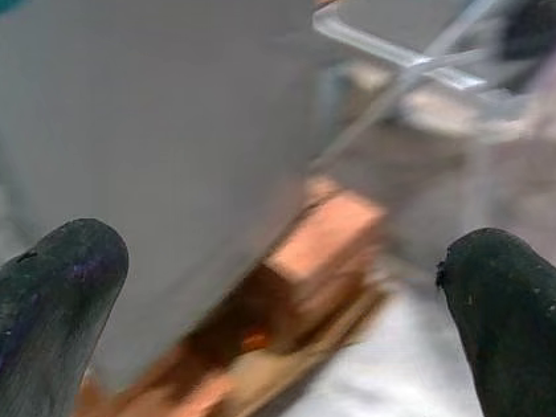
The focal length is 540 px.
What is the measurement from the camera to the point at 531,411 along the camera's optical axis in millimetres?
75

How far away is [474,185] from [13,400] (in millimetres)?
879

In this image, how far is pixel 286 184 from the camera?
0.79 m

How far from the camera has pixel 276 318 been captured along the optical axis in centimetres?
88.1

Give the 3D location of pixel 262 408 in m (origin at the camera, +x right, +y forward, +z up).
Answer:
(-0.025, 0.840, -0.318)

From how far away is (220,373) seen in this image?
817 mm

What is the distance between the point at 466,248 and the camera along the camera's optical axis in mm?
97

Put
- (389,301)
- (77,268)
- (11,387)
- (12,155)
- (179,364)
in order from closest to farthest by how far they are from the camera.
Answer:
(11,387) → (77,268) → (12,155) → (179,364) → (389,301)

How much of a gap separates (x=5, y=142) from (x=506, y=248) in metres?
0.38

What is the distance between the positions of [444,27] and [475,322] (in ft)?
2.96

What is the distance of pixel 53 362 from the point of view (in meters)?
0.07

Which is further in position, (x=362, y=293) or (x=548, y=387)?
(x=362, y=293)

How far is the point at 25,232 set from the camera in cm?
42.9

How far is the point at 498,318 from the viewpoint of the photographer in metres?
0.08

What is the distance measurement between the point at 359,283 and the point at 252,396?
0.27 meters

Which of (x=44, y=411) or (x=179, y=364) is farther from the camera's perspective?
(x=179, y=364)

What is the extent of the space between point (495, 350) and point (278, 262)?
734 millimetres

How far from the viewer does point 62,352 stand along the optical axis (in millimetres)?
74

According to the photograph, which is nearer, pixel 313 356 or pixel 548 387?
pixel 548 387

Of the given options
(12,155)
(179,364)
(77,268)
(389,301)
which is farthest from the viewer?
(389,301)

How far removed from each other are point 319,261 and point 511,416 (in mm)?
740

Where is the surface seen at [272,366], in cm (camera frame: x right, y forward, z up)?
(-1.0, 87.0, -25.8)

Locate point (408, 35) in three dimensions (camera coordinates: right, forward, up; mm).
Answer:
(207, 883, 277)
